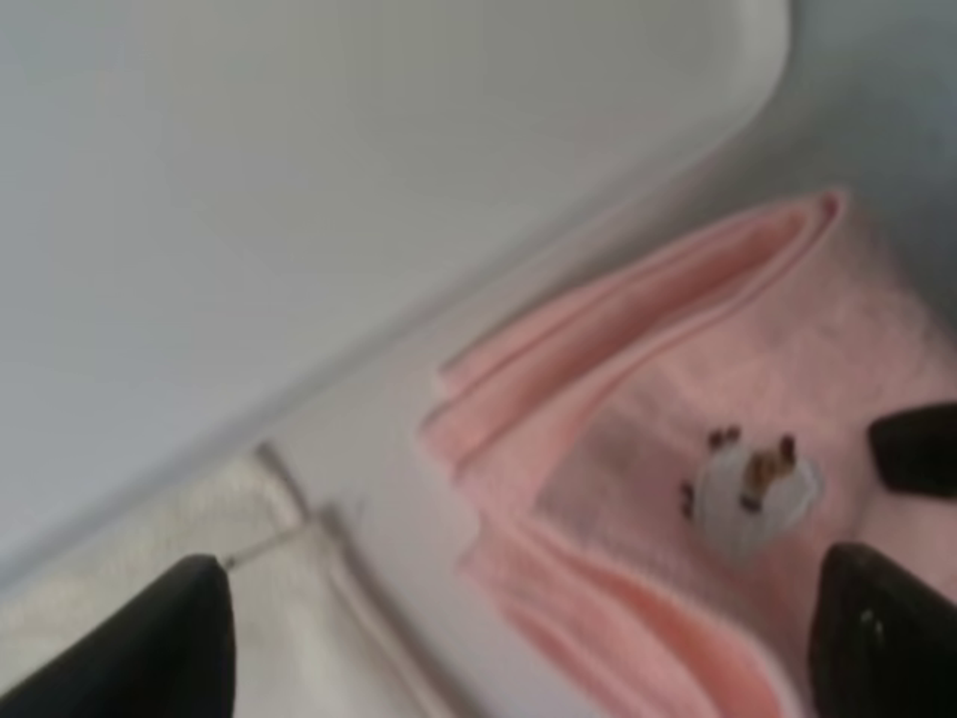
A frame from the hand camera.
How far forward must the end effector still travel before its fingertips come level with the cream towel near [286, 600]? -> About 0.086 m along the axis.
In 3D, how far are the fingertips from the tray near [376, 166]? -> The gap is 0.133 m.
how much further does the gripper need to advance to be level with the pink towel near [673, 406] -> Approximately 0.116 m.
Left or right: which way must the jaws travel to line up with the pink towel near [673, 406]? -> Confirmed: right.
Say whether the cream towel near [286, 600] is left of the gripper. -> Yep
